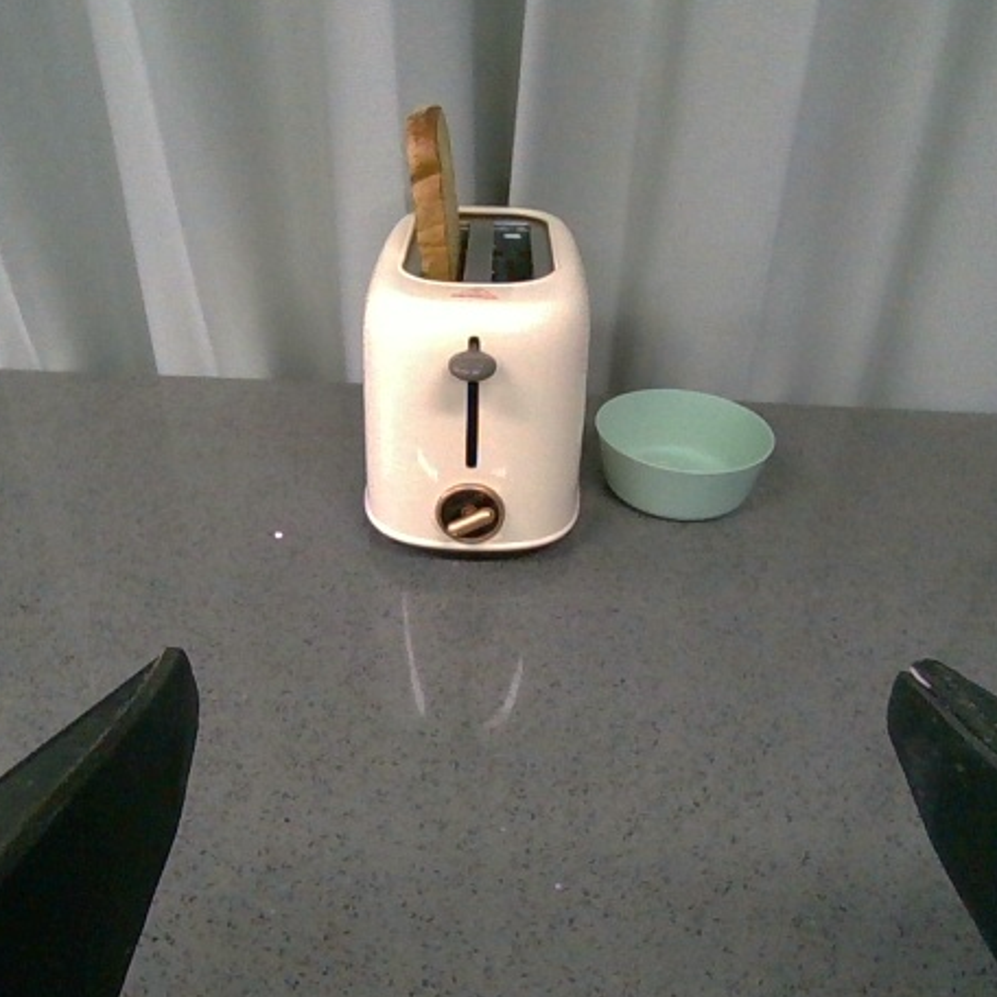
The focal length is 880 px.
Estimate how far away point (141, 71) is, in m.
0.617
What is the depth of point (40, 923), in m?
0.070
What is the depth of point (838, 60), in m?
0.603
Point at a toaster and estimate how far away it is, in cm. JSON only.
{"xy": [471, 359], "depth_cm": 44.6}
